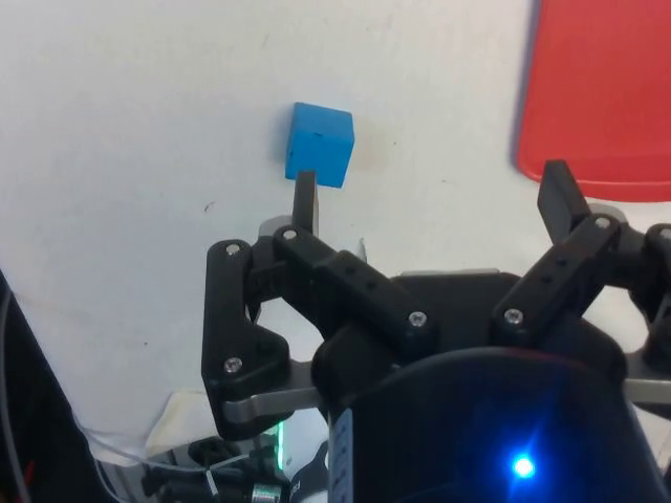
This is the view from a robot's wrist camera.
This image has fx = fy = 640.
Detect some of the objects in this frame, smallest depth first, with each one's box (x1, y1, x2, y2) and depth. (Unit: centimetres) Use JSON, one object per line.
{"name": "blue cube", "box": [285, 103, 354, 188], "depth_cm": 51.4}
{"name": "red plastic tray", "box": [518, 0, 671, 201], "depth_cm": 54.6}

